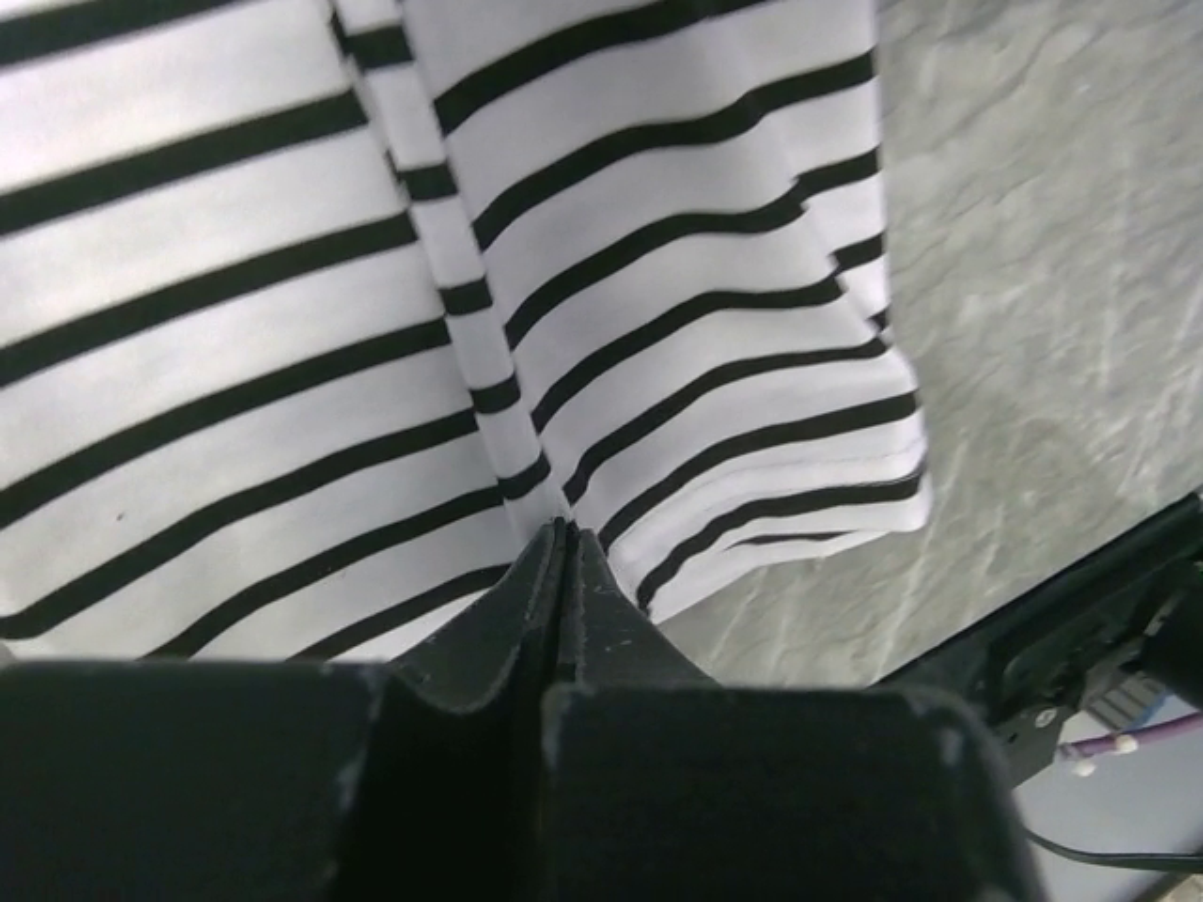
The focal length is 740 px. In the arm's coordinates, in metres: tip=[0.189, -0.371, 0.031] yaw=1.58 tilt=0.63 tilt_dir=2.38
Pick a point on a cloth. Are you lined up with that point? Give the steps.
Cloth: at (382, 286)
Spot straight below the gripper: (547, 517)
Error right in the image ≈ -0.029 m
Error up in the image ≈ 0.052 m
Image right, in the arm's axes = (cos(yaw), sin(yaw)) = (cos(1.58), sin(1.58)) = (-0.009, 1.000)
Image up, in the arm's axes = (-sin(yaw), cos(yaw)) = (-1.000, -0.009)
Move = error right × image right + error up × image up = -0.029 × (-0.009, 1.000) + 0.052 × (-1.000, -0.009) = (-0.052, -0.029) m
New position = tip + move = (0.189, -0.371) + (-0.052, -0.029) = (0.137, -0.400) m
Length of the move = √((-0.052)² + (-0.029)²) = 0.060 m
Lined up (within 0.02 m)? 0.060 ≥ 0.02, so no
